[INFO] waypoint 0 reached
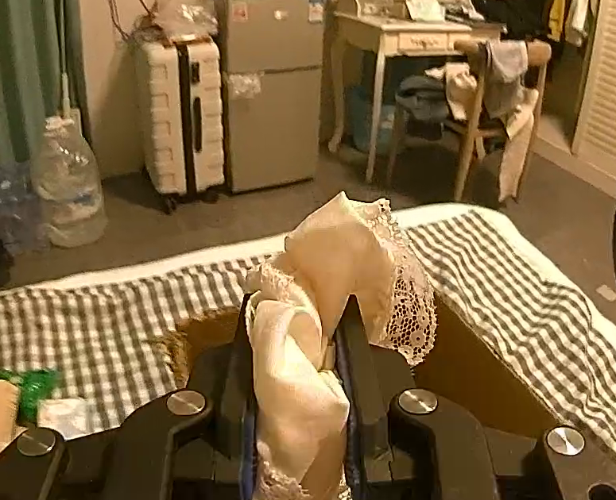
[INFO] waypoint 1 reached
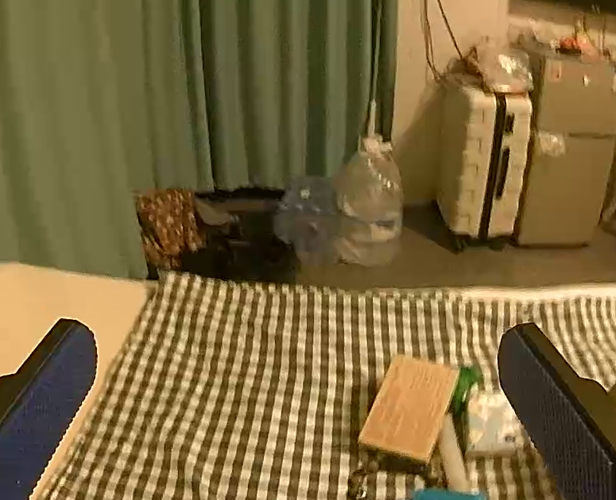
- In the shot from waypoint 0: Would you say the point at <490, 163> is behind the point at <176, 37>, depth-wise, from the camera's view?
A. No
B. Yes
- B. Yes
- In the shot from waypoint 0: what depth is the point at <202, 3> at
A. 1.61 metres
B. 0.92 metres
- A. 1.61 metres
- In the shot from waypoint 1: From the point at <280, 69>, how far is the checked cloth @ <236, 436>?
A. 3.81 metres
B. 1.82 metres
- B. 1.82 metres
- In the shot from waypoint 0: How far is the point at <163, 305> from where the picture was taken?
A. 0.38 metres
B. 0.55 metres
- B. 0.55 metres
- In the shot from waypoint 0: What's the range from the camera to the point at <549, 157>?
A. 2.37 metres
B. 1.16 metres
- A. 2.37 metres
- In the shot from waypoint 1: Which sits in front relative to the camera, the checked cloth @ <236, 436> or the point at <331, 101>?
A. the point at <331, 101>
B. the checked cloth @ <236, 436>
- B. the checked cloth @ <236, 436>
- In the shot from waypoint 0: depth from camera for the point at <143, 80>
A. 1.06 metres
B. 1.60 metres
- B. 1.60 metres
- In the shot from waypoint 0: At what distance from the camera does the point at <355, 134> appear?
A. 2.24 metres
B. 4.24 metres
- A. 2.24 metres
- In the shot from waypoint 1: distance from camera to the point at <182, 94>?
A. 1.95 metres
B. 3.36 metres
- A. 1.95 metres
